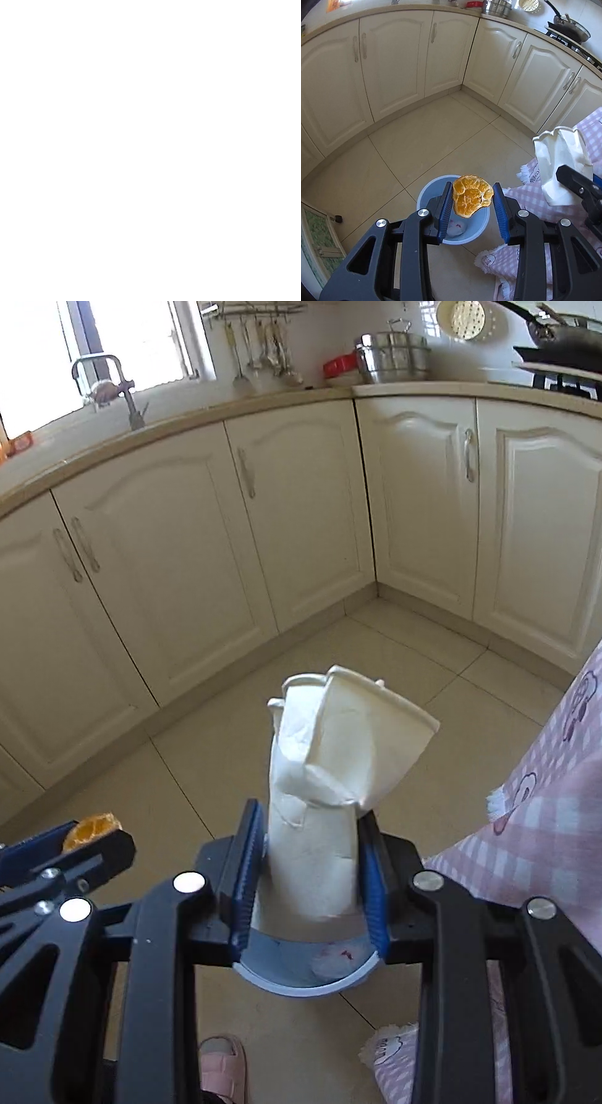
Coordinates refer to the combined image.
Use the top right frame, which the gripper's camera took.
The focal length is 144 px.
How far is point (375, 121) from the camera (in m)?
0.756
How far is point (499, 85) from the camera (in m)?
1.025
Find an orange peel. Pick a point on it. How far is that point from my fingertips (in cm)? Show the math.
Where the fingertips would meet: at (471, 188), depth ≈ 13.1 cm
Orange peel: at (472, 196), depth ≈ 11.2 cm
Forward = object depth − fingertip depth = 11.2 − 13.1 = -1.9 cm
Right of the fingertips ≈ 0.0 cm
Down from the fingertips ≈ 0.1 cm
Straight-line distance = √(forward² + right² + down²) = √((-1.9)² + 0.0² + 0.1²) = 1.9 cm
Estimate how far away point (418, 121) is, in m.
0.950
